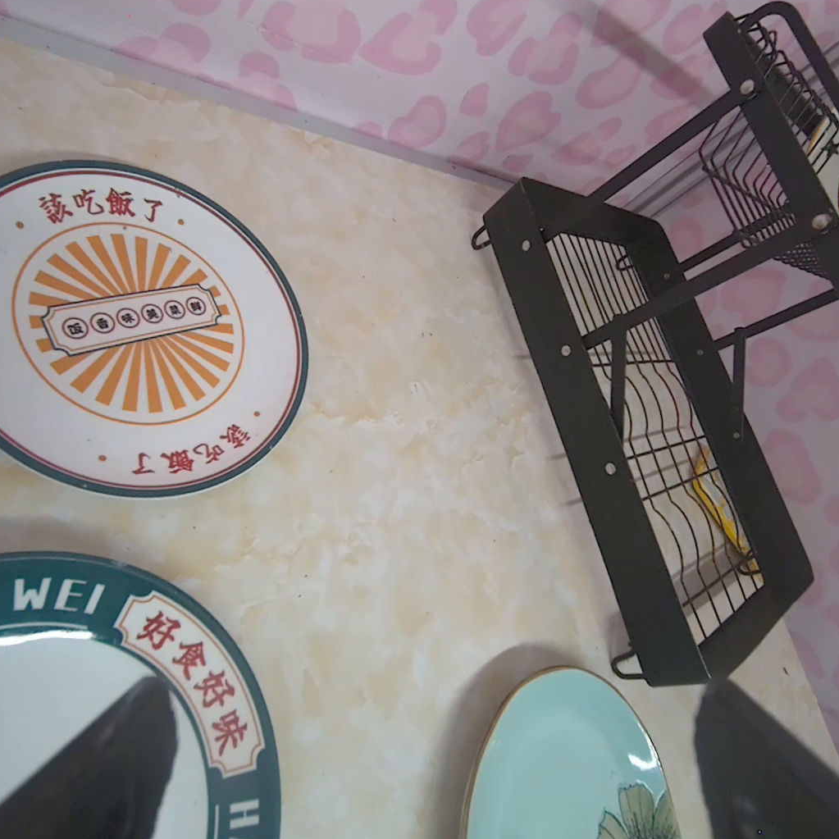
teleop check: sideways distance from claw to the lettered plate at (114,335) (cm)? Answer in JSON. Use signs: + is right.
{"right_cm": -16.1}
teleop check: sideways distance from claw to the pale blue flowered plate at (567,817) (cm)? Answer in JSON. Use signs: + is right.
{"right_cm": 9.2}
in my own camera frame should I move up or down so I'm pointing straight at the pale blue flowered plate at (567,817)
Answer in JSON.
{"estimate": "down"}
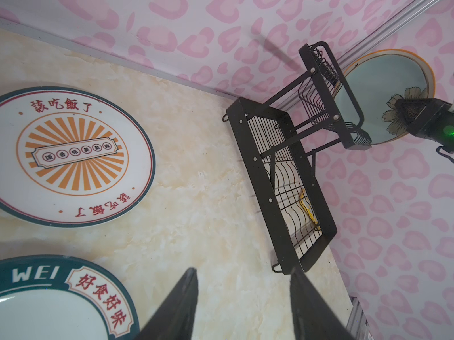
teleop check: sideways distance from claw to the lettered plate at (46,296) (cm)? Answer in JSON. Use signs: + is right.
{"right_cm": -19.2}
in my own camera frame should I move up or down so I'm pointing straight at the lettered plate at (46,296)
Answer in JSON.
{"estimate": "down"}
